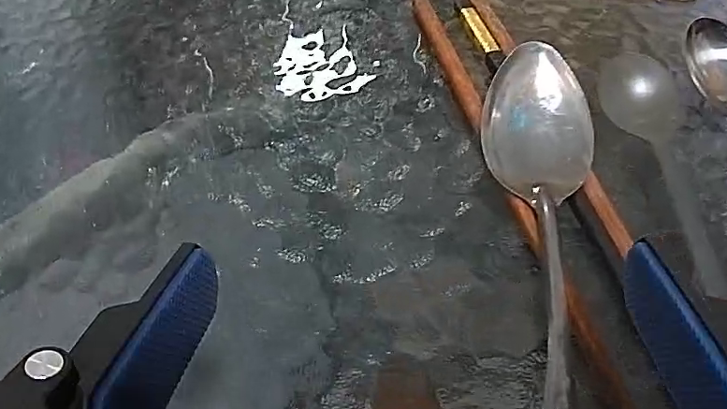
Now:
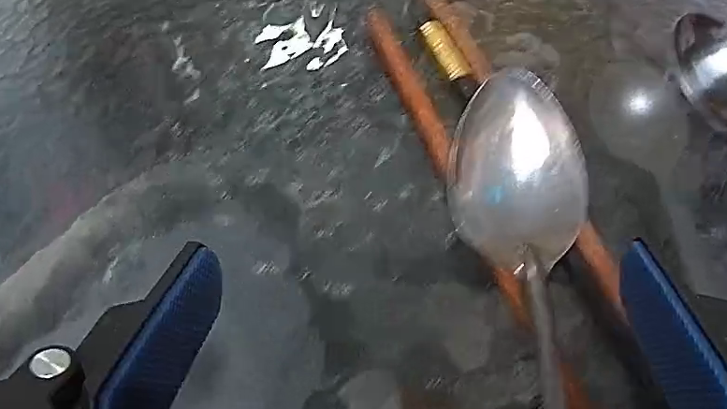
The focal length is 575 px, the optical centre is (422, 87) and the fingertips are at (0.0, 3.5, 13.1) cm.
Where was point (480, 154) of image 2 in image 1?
[510, 103]
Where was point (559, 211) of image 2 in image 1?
[572, 160]
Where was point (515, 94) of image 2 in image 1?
[539, 61]
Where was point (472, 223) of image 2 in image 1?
[496, 160]
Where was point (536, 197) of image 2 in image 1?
[553, 146]
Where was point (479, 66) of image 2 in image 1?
[508, 46]
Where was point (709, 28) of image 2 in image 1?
[718, 29]
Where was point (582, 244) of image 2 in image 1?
[593, 200]
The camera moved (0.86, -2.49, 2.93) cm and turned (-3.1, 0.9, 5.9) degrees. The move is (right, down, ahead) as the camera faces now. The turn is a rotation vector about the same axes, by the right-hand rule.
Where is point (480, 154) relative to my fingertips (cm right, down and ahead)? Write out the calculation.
Match in image 1: (510, 103)
Lens distortion: small
With the camera's turn undone = (510, 103) rotated by (3.1, -0.9, -5.9) degrees = (500, 63)
Shift in y = 63 - 154 = -91 px
Pixels from centre = 63 - 87 = -24 px
Depth = (focal length · move down - pixels from centre · move ahead) / shift = (575 · (-2.49) - (-24) · 2.93) / (-91) = (-1431.75 - (-70.32)) / (-91) = -1361.43 / (-91) = 15.0 cm
Right of the camera = (x - centre x) · depth / focal length = (480 - 422) · 15.0 / 575 = 1.5 cm
Down from the camera = (y - centre y) · depth / focal length = (154 - 87) · 15.0 / 575 = 1.7 cm
From the fingertips = (right, down, depth) - fingertips = (1.5, 1.7, 15.0) - (0.0, 3.5, 13.1) = (1.5, -1.8, 1.9) cm
Between the fingers? no
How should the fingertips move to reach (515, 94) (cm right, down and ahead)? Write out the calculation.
Match in image 1: (539, 61)
Lens distortion: small
With the camera's turn undone = (539, 61) rotated by (3.1, -0.9, -5.9) degrees = (525, 18)
Shift in y = 18 - 94 = -76 px
Pixels from centre = 18 - 87 = -69 px
Depth = (focal length · move down - pixels from centre · move ahead) / shift = (575 · (-2.49) - (-69) · 2.93) / (-76) = (-1431.75 - (-202.17)) / (-76) = -1229.58 / (-76) = 16.2 cm
Right of the camera = (x - centre x) · depth / focal length = (515 - 422) · 16.2 / 575 = 2.6 cm
Down from the camera = (y - centre y) · depth / focal length = (94 - 87) · 16.2 / 575 = 0.2 cm
From the fingertips = (right, down, depth) - fingertips = (2.6, 0.2, 16.2) - (0.0, 3.5, 13.1) = (2.6, -3.3, 3.1) cm
Between the fingers? no
